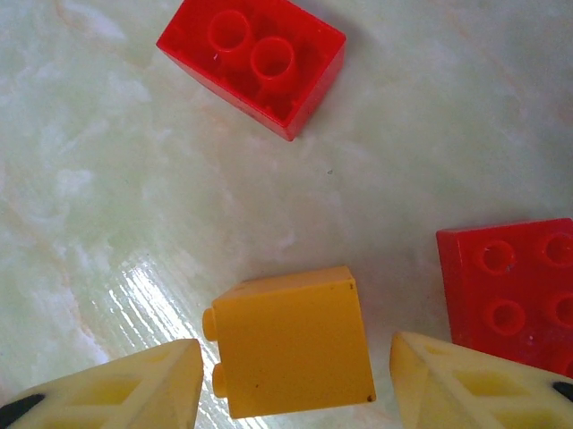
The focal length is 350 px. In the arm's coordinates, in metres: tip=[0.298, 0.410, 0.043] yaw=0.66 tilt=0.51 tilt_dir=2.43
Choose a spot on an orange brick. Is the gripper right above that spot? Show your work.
Orange brick: pixel (291, 340)
Where the gripper would land: (295, 351)
Error right in the image ~ -0.001 m
Error up in the image ~ 0.004 m
Image right, in the arm's axes = (cos(yaw), sin(yaw)) = (cos(0.66), sin(0.66)) = (0.790, 0.613)
Image up, in the arm's axes = (-sin(yaw), cos(yaw)) = (-0.613, 0.790)
Move = error right * image right + error up * image up = -0.001 * (0.790, 0.613) + 0.004 * (-0.613, 0.790) = (-0.003, 0.003) m
Target = tip + move = (0.298, 0.410) + (-0.003, 0.003) = (0.295, 0.413) m
Length of the move = sqrt((-0.003)**2 + 0.003**2) = 0.004 m
Lined up (within 0.02 m)? 0.004 < 0.02, so yes
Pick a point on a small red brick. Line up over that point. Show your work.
Small red brick: pixel (255, 63)
Where the gripper would land: (295, 351)
Error right in the image ~ -0.011 m
Error up in the image ~ 0.082 m
Image right, in the arm's axes = (cos(yaw), sin(yaw)) = (cos(0.66), sin(0.66)) = (0.790, 0.613)
Image up, in the arm's axes = (-sin(yaw), cos(yaw)) = (-0.613, 0.790)
Move = error right * image right + error up * image up = -0.011 * (0.790, 0.613) + 0.082 * (-0.613, 0.790) = (-0.059, 0.058) m
Target = tip + move = (0.298, 0.410) + (-0.059, 0.058) = (0.239, 0.468) m
Length of the move = sqrt((-0.059)**2 + 0.058**2) = 0.083 m
Already lined up (within 0.02 m)? 0.083 >= 0.02, so no
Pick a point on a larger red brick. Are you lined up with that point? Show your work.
Larger red brick: pixel (510, 290)
Where the gripper would land: (295, 351)
Error right in the image ~ 0.058 m
Error up in the image ~ 0.014 m
Image right, in the arm's axes = (cos(yaw), sin(yaw)) = (cos(0.66), sin(0.66)) = (0.790, 0.613)
Image up, in the arm's axes = (-sin(yaw), cos(yaw)) = (-0.613, 0.790)
Move = error right * image right + error up * image up = 0.058 * (0.790, 0.613) + 0.014 * (-0.613, 0.790) = (0.037, 0.047) m
Target = tip + move = (0.298, 0.410) + (0.037, 0.047) = (0.335, 0.457) m
Length of the move = sqrt(0.037**2 + 0.047**2) = 0.060 m
Lined up (within 0.02 m)? 0.060 >= 0.02, so no
